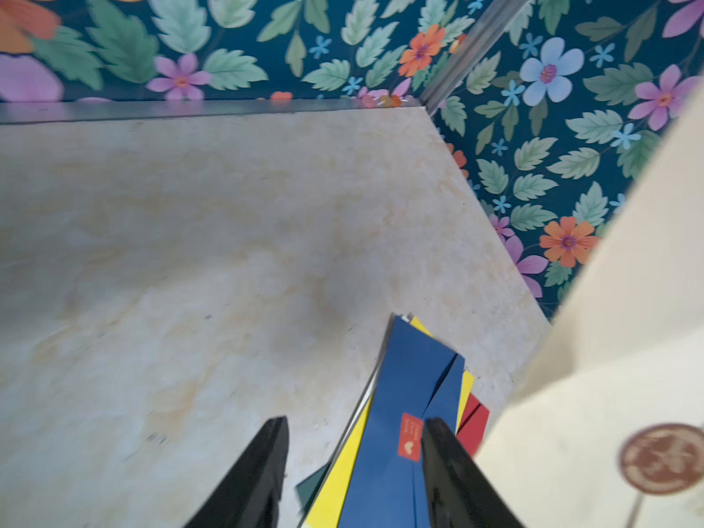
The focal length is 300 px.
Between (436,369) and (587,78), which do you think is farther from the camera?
(587,78)

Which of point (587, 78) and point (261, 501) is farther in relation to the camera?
point (587, 78)

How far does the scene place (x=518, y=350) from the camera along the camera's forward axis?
1.488 feet

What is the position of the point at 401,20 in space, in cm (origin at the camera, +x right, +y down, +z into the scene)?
(7.0, -32.0, 41.4)

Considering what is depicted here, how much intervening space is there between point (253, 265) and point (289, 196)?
0.320ft

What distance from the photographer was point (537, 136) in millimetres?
505

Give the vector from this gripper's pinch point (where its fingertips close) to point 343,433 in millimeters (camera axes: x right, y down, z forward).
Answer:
(-11, 101, 186)

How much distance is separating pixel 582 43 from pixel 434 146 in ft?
0.814

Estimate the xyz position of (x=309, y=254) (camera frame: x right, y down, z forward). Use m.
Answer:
(-0.049, -0.009, 0.339)

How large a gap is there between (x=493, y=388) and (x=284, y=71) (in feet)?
1.589

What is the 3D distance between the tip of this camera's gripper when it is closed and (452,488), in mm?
35

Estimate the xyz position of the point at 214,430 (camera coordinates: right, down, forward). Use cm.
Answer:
(-10.8, 12.4, 23.7)

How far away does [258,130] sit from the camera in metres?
0.376

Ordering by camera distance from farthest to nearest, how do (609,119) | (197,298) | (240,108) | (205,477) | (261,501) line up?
(609,119) → (240,108) → (197,298) → (205,477) → (261,501)

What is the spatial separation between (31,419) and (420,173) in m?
0.510

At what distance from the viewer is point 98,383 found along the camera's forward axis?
0.710 ft

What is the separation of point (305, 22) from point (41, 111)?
10.74 inches

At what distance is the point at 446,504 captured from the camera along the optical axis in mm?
71

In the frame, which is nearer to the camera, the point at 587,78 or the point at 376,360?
the point at 376,360

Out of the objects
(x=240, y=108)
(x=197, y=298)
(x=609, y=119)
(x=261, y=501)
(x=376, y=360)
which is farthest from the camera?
(x=609, y=119)

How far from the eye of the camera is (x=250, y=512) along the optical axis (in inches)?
2.57

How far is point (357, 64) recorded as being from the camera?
441mm

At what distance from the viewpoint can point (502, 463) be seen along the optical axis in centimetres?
15.9

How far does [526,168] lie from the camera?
53.2 cm

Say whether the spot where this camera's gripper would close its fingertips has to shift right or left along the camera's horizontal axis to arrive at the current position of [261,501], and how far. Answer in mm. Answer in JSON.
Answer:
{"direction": "left", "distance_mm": 25}

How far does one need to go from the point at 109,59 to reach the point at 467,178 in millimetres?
575

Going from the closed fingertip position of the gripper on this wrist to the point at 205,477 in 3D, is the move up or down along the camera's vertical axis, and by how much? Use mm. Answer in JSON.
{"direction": "down", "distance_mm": 99}
